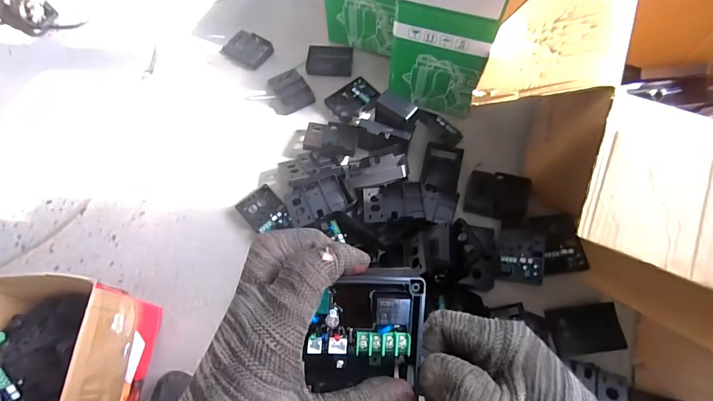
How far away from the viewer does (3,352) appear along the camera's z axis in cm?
52.7

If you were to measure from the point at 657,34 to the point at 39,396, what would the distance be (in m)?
1.494

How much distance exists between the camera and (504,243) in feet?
2.500

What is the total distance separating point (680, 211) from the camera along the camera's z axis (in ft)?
1.470

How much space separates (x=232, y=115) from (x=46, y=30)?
0.606 metres

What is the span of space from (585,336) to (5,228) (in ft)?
3.974

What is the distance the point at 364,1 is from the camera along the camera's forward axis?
86.4cm

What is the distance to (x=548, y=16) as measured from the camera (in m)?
0.679

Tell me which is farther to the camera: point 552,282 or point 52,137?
point 52,137

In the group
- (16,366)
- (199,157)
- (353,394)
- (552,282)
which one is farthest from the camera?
(199,157)

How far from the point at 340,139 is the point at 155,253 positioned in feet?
1.549

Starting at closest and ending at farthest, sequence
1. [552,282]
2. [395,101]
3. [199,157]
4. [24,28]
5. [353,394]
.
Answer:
[353,394]
[552,282]
[395,101]
[199,157]
[24,28]

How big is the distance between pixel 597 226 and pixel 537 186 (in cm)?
33.2

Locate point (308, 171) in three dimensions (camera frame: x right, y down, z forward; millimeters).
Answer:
(-103, -63, 783)

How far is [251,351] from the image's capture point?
171mm

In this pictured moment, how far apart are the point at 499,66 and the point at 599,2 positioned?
0.184 meters

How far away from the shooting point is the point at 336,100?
91.5 centimetres

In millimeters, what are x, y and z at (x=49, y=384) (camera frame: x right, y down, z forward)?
(-473, 284, 561)

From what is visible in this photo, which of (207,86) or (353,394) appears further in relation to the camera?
(207,86)

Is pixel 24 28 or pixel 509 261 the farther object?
pixel 24 28

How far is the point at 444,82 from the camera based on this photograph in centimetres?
82.6

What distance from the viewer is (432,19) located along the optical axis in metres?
0.712

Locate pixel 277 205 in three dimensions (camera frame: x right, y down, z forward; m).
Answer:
(-0.174, 0.010, 0.802)
